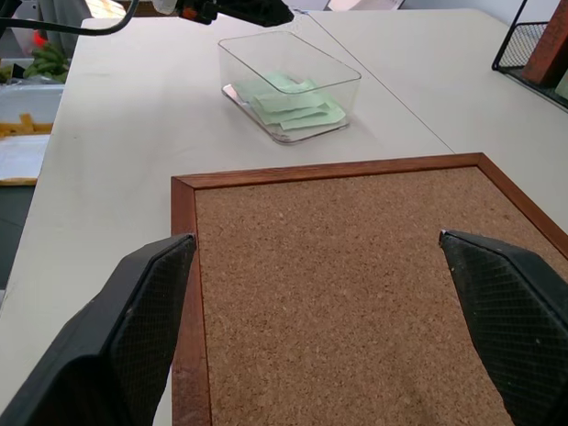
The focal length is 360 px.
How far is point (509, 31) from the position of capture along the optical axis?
0.540 metres

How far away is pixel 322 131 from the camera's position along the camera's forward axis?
0.388m

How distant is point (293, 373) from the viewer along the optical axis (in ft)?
0.613

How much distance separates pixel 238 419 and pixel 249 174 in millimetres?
188

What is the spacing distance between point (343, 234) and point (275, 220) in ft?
0.166

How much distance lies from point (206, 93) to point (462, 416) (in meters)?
0.405

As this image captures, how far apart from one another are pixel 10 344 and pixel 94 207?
11.6 centimetres

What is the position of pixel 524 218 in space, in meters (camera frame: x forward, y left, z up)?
(0.291, -0.196, -0.005)

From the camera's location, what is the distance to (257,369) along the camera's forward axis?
0.187m

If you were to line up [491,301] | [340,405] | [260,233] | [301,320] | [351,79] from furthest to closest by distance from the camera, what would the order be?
[351,79] > [260,233] > [301,320] > [340,405] > [491,301]

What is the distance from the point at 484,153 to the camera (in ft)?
1.264

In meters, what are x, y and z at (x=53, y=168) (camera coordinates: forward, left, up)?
(0.319, 0.207, 0.040)

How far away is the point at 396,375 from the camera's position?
0.190 metres

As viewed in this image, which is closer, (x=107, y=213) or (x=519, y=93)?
(x=107, y=213)

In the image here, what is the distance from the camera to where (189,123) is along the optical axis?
38.7 cm

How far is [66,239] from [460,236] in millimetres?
265

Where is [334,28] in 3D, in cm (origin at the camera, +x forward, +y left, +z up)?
(66.4, -9.4, 34.3)

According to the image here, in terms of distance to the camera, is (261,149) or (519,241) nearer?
(519,241)

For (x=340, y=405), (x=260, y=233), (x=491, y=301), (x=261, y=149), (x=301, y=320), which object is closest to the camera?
(x=491, y=301)

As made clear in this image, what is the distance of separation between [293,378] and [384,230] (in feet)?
0.428

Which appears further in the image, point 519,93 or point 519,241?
point 519,93

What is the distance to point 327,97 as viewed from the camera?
0.387 meters

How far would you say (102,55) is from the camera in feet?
1.648
